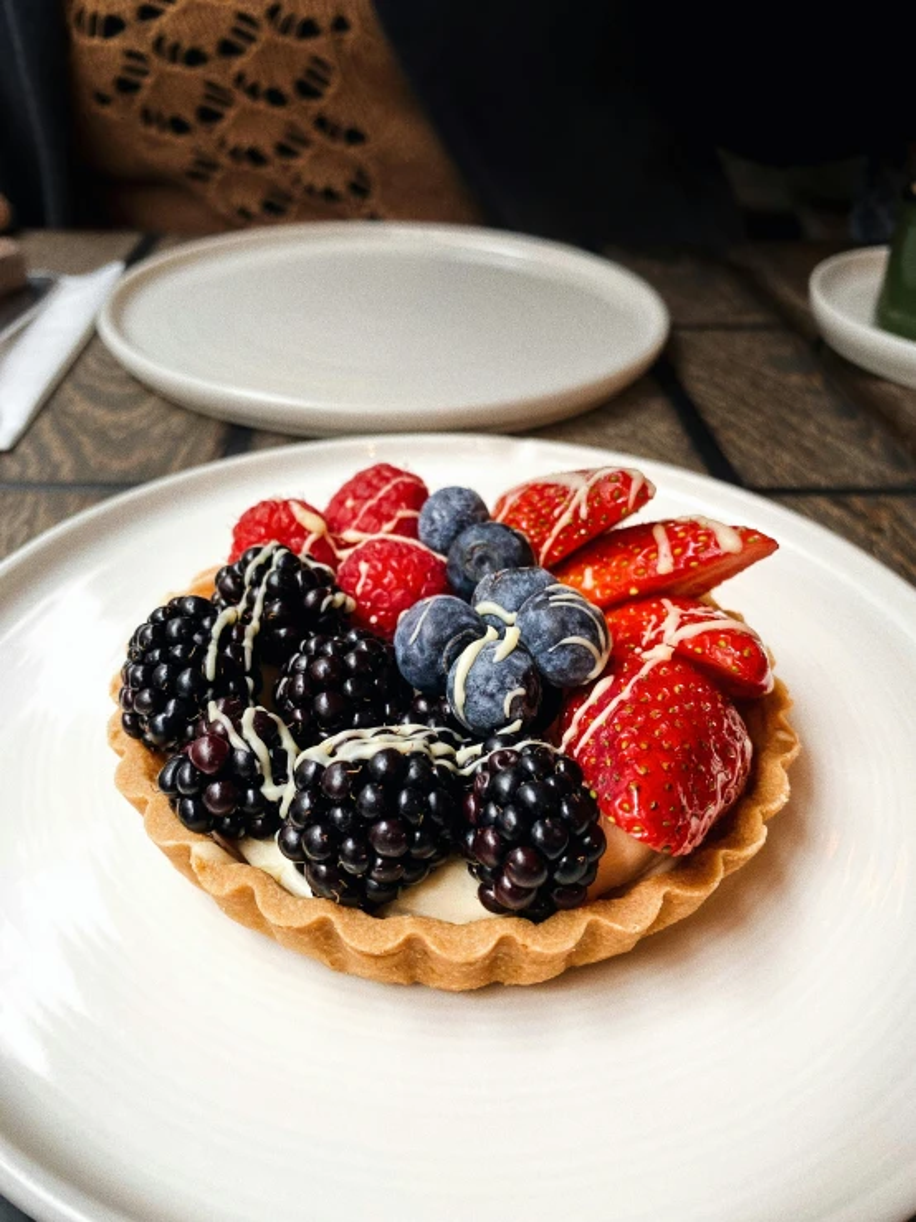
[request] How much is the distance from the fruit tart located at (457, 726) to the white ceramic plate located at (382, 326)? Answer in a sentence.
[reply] A string stretched from the fruit tart located at (457, 726) to the white ceramic plate located at (382, 326) would measure 8.1 in.
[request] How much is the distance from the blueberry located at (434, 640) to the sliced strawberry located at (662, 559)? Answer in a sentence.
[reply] A string stretched from the blueberry located at (434, 640) to the sliced strawberry located at (662, 559) would measure 1.7 in.
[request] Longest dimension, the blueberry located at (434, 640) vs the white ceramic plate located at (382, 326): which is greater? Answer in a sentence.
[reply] In reality, between the blueberry located at (434, 640) and the white ceramic plate located at (382, 326), the bigger object is the white ceramic plate.
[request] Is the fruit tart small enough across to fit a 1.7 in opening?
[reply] no
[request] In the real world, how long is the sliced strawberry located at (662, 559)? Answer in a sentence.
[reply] Lengthwise, the sliced strawberry located at (662, 559) comes in at around 1.5 in.
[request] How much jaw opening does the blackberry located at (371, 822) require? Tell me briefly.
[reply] For the blackberry located at (371, 822), the width is 0.8 in.
